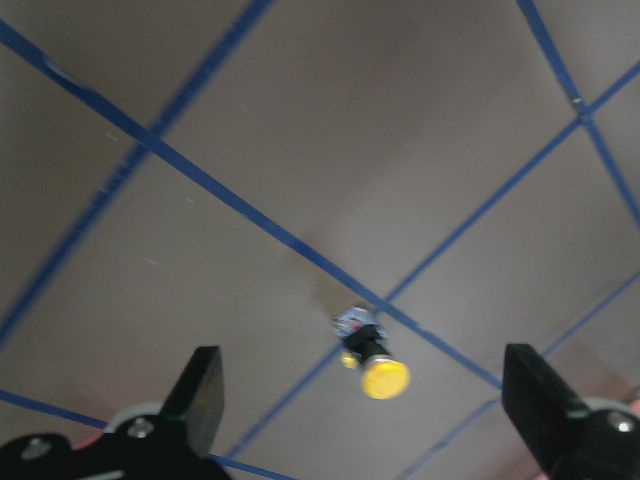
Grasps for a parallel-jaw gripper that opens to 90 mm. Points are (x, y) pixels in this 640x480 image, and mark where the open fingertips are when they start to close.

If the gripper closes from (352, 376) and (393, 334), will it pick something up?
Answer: Yes

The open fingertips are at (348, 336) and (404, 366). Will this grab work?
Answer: Yes

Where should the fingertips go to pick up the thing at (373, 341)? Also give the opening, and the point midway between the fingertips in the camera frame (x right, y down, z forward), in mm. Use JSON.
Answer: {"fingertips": [[343, 383], [410, 335]], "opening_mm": 69, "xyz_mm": [40, 101, 390]}

